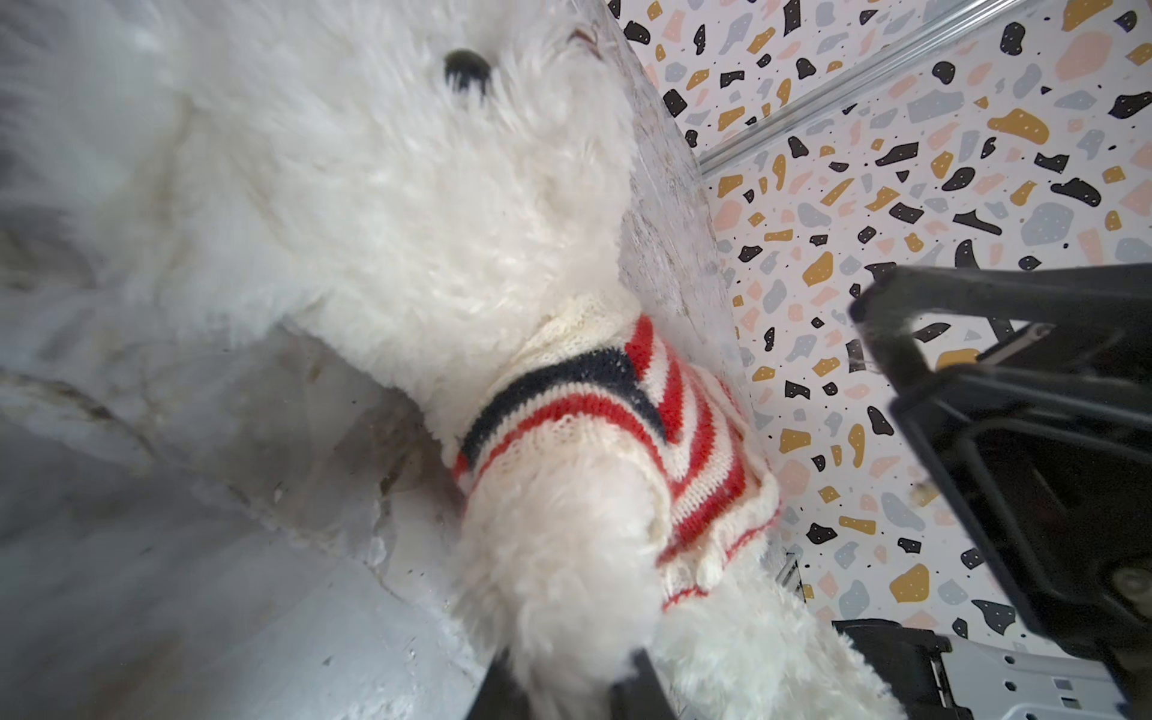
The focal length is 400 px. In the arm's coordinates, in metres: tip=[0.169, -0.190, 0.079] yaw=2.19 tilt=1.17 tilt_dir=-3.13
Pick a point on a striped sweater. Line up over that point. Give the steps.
Striped sweater: pixel (626, 386)
Going straight down, the gripper lands at: (383, 599)
Offset right in the image: about 0.006 m
Offset up in the image: about 0.051 m
Image right, in the arm's axes = (cos(yaw), sin(yaw)) = (cos(2.19), sin(2.19)) = (-0.580, 0.814)
Image up, in the arm's axes = (-sin(yaw), cos(yaw)) = (-0.814, -0.580)
Move = offset right * image right + offset up * image up = 0.006 * (-0.580, 0.814) + 0.051 * (-0.814, -0.580) = (-0.045, -0.025) m
Target = tip + move = (0.169, -0.190) + (-0.045, -0.025) = (0.124, -0.215) m
Length of the move = sqrt((-0.045)^2 + (-0.025)^2) = 0.051 m
Lined up before the move (within 0.02 m)? 0.051 >= 0.02, so no
